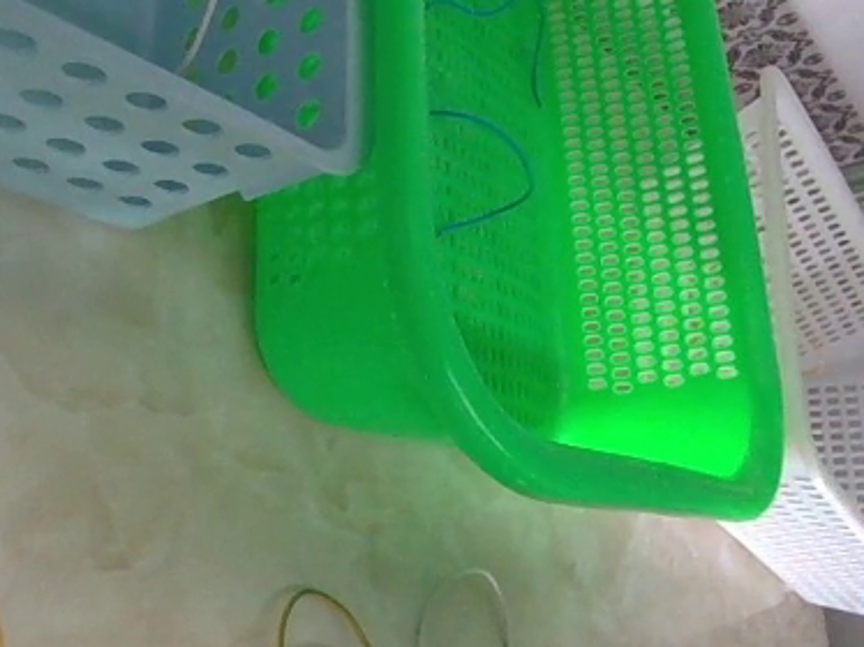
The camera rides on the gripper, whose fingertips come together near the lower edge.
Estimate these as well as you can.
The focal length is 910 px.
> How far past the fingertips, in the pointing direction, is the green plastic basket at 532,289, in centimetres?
32.5 centimetres ahead.
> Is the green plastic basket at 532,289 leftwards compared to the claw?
Nope
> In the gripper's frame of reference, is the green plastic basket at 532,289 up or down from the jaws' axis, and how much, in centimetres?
Go 12.3 centimetres down.
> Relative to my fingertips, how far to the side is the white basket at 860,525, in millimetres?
From here, 198 millimetres right.
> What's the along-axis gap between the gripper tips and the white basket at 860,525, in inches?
Approximately 10.7 inches.
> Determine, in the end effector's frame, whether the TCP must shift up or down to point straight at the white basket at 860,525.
Move down.
